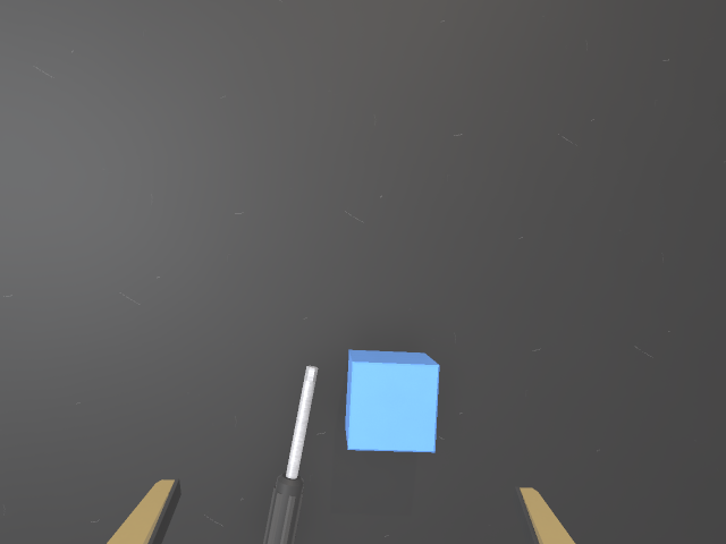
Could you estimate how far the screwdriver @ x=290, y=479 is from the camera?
39.0 centimetres
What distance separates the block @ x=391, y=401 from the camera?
35.4 centimetres
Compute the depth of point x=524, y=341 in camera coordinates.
41.9 centimetres
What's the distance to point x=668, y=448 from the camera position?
42.6 centimetres
